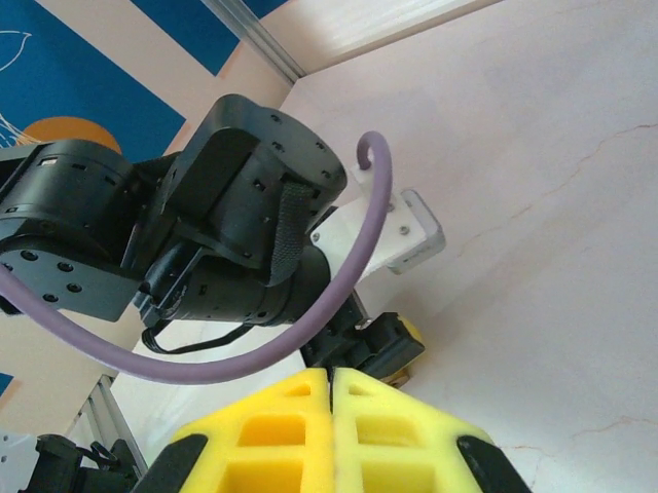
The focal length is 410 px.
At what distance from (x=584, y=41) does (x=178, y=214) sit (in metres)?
0.405

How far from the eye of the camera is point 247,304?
229 mm

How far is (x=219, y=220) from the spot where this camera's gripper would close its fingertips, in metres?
0.115

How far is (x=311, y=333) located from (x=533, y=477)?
0.600ft

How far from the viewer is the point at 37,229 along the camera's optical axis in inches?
6.55

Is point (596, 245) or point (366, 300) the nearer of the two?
point (596, 245)

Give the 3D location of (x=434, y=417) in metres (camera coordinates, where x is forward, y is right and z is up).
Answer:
(0.069, 0.018, -0.029)

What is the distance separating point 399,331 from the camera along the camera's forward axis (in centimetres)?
27.1

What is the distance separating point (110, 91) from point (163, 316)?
2.107 ft

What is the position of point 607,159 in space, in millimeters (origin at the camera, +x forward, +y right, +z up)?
(301, 211, 65)

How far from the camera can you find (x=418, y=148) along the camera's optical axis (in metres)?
0.460

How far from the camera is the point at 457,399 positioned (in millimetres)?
285

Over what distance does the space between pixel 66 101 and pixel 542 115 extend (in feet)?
2.297

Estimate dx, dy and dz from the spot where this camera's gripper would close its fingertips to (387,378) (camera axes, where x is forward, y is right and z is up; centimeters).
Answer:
(21.1, 4.4, -6.6)

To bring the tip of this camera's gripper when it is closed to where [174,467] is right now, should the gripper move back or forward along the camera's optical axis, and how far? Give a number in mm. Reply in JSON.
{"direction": "back", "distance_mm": 38}

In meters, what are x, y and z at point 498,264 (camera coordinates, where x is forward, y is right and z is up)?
(0.317, 0.135, -0.014)

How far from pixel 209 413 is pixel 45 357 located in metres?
0.401

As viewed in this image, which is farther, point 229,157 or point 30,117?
point 30,117

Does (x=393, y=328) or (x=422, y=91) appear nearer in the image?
(x=393, y=328)

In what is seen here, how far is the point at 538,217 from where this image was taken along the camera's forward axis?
0.315m

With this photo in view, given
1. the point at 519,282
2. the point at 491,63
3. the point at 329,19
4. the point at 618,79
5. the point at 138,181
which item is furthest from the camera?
the point at 329,19

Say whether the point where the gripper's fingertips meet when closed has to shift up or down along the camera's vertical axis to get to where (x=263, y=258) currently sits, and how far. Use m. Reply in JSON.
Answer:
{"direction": "up", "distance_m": 0.028}

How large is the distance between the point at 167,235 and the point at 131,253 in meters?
0.021

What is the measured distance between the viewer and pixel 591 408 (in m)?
0.230

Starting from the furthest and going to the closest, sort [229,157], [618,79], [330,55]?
[330,55]
[618,79]
[229,157]

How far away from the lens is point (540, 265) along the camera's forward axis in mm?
294

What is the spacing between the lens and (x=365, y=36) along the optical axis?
27.70 inches
